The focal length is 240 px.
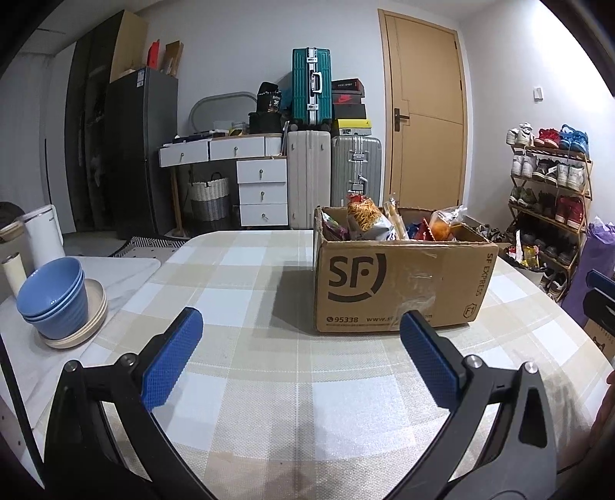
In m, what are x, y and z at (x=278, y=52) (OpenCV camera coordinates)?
(-0.265, -1.927, 1.798)

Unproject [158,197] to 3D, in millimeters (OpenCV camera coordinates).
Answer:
(-1338, -433, 1845)

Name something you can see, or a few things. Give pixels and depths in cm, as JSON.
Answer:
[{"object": "checked-cloth counter", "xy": [238, 292], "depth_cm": 47.6}]

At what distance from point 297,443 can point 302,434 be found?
0.014 meters

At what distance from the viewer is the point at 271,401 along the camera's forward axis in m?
0.251

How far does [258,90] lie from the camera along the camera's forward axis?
1.961 m

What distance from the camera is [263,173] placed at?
1838 millimetres

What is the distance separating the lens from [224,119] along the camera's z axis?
80.82 inches

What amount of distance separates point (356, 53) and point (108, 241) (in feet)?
11.025

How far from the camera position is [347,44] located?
1.754 metres

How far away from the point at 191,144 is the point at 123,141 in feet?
2.339

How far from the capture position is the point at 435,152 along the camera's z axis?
2.205m

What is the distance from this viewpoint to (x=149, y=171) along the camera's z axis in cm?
168.4

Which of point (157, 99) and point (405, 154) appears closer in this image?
point (157, 99)

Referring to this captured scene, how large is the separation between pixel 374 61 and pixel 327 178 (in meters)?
1.448

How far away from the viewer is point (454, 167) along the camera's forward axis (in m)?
2.264
